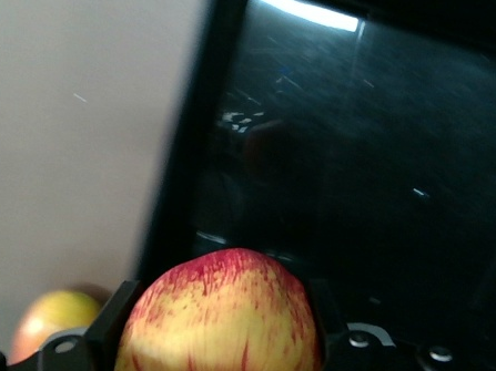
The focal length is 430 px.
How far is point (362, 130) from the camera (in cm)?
29.5
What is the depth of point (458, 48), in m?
0.28
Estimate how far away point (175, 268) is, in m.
0.14
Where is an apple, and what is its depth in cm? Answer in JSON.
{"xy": [221, 327], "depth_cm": 11.2}
